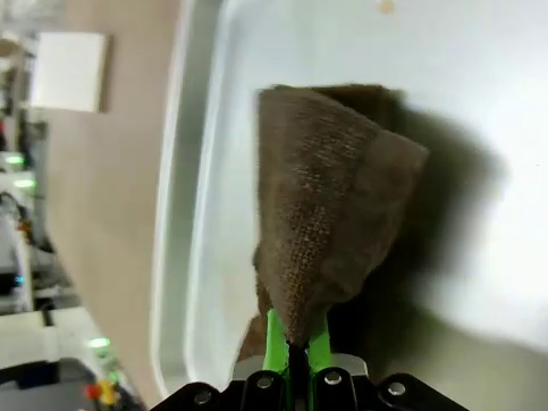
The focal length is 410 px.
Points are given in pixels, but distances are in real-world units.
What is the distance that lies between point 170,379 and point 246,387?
0.26 m

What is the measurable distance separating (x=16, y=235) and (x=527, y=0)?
268.5 centimetres

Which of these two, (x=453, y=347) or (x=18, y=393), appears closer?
(x=453, y=347)

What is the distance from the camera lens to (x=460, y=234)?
15.7 centimetres

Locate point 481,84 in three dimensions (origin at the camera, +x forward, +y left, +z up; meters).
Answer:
(0.146, -0.082, 0.048)

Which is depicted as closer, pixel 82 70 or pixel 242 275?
pixel 242 275

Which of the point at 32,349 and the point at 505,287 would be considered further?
the point at 32,349

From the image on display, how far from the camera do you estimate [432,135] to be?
0.545 ft

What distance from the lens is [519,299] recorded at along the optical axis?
13.6 centimetres

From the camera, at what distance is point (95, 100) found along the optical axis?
1.679 feet

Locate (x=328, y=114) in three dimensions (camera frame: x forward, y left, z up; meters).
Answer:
(0.123, -0.016, 0.028)

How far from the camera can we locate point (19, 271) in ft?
7.28

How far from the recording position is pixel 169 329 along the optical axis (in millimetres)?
327

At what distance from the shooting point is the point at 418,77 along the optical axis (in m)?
0.17

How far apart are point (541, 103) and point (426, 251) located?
0.08 metres

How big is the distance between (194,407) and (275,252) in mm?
52

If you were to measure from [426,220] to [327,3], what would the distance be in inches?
5.03

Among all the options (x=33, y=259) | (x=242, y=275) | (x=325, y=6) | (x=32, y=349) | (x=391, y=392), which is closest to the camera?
(x=391, y=392)

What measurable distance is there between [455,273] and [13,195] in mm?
2300

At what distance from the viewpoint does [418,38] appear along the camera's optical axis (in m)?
0.17

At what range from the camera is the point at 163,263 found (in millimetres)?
316

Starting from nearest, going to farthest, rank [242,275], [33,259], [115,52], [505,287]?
[505,287]
[242,275]
[115,52]
[33,259]

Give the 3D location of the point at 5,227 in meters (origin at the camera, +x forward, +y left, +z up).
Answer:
(2.655, 2.008, -0.158)
